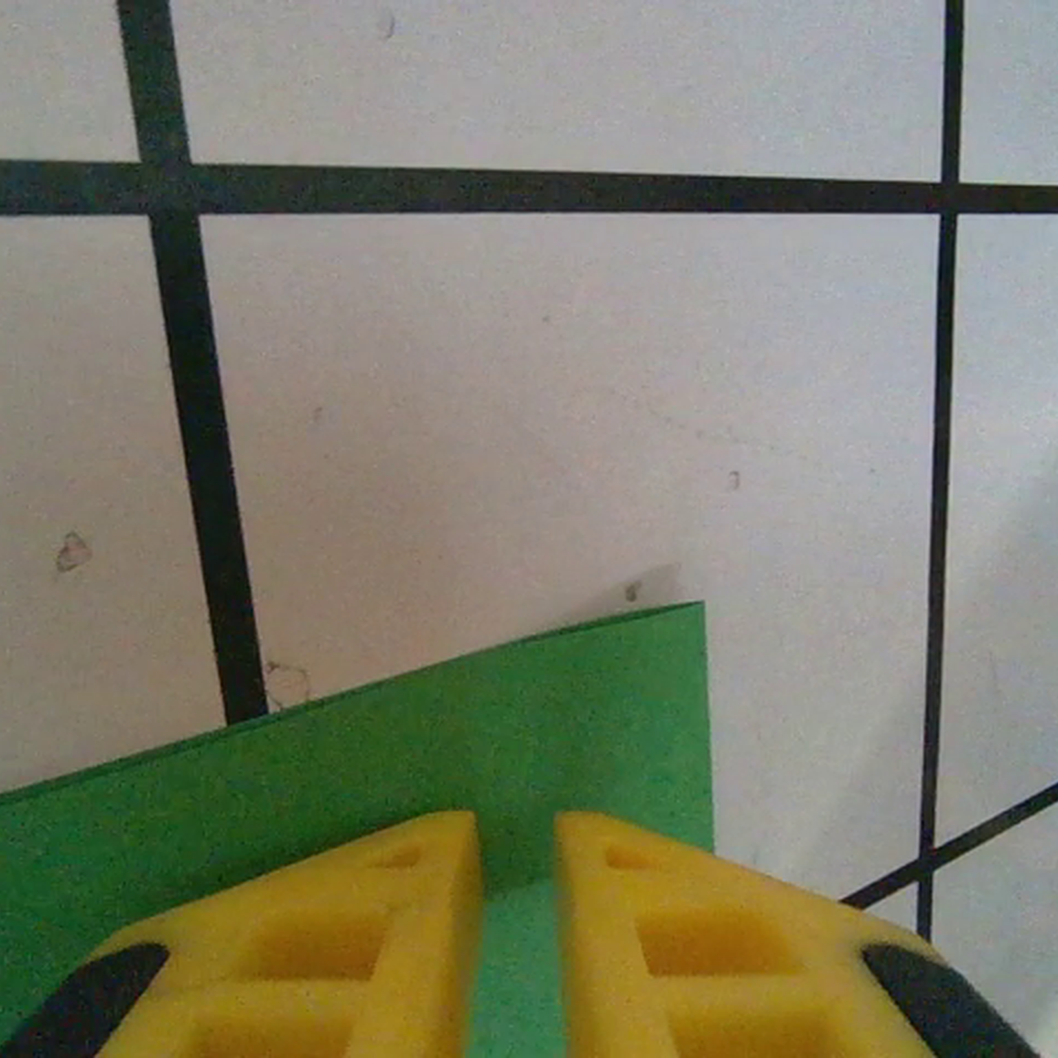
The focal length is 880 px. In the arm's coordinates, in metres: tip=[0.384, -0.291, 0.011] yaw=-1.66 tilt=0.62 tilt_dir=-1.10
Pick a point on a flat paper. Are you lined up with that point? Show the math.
Flat paper: pixel (457, 728)
Where the gripper would land if lowered vertically: (508, 850)
Offset right in the image ≈ -0.006 m
Offset up in the image ≈ 0.015 m
Image right, in the arm's axes = (cos(yaw), sin(yaw)) = (cos(-1.66), sin(-1.66)) = (-0.089, -0.996)
Image up, in the arm's axes = (-sin(yaw), cos(yaw)) = (0.996, -0.089)
Move = offset right · image right + offset up · image up = -0.006 · (-0.089, -0.996) + 0.015 · (0.996, -0.089) = (0.015, 0.005) m
New position = tip + move = (0.384, -0.291) + (0.015, 0.005) = (0.399, -0.286) m
Length of the move = √(0.015² + 0.005²) = 0.016 m
Lined up (within 0.02 m)? 0.016 < 0.02, so yes
